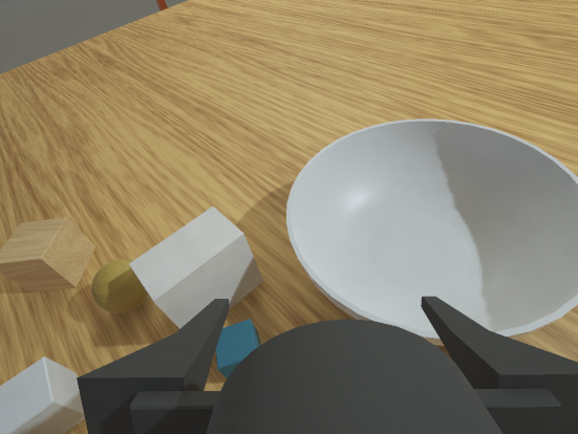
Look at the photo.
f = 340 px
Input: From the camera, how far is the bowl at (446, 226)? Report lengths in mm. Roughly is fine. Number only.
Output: 261
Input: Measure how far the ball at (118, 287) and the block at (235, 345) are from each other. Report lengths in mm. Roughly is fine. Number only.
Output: 98
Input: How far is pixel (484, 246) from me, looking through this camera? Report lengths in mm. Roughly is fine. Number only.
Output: 242
